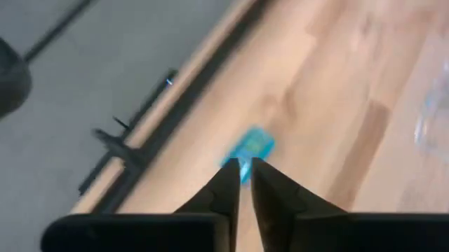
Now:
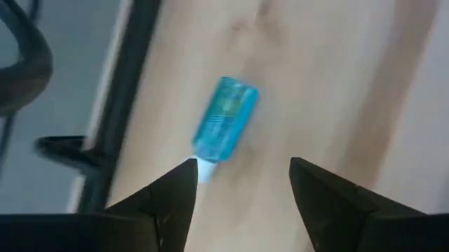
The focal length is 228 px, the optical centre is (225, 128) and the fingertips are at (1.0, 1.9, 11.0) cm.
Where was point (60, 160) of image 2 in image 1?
[111, 146]
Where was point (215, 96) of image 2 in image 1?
[247, 137]
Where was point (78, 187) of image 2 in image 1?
[111, 175]
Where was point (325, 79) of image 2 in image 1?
[320, 147]
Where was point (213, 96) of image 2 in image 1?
[245, 137]
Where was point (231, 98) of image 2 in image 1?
[257, 141]
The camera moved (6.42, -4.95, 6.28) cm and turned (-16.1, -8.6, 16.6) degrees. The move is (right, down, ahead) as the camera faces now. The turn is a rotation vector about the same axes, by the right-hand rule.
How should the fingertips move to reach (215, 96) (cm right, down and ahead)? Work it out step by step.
In image 1: (247, 137)
Lens distortion: small
Without the rotation = (247, 137) rotated by (16.1, 8.6, -16.6) degrees = (276, 60)
Disparity in x = 276 - 215 = 61 px
Pixels from centre = 276 - 225 = 51 px
Depth = (focal length × move right - pixels from centre × move ahead) / disparity = (228 × 6.42 - 51 × 6.28) / 61 = (1463.76 - 320.28) / 61 = 1143.48 / 61 = 18.7 cm
Right of the camera = (x - centre x) × depth / focal length = (215 - 225) × 18.7 / 228 = -0.8 cm
Down from the camera = (y - centre y) × depth / focal length = (96 - 128) × 18.7 / 228 = -2.6 cm
Offset = (right, down, depth) - fingertips = (-0.8, -2.6, 18.7) - (1.0, 1.9, 11.0) = (-1.8, -4.5, 7.7) cm
Would the fingertips close on that exact spot? no
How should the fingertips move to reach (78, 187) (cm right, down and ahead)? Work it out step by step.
In image 1: (111, 175)
Lens distortion: small
Without the rotation = (111, 175) rotated by (16.1, 8.6, -16.6) degrees = (161, 133)
Disparity in x = 161 - 78 = 83 px
Pixels from centre = 161 - 225 = -64 px
Depth = (focal length × move right - pixels from centre × move ahead) / disparity = (228 × 6.42 - (-64) × 6.28) / 83 = (1463.76 - (-401.92)) / 83 = 1865.68 / 83 = 22.5 cm
Right of the camera ≈ -14.7 cm
Down from the camera ≈ 5.9 cm
Offset = (right, down, depth) - fingertips = (-14.7, 5.9, 22.5) - (1.0, 1.9, 11.0) = (-15.7, 4.0, 11.5) cm
Would the fingertips close on that exact spot? no
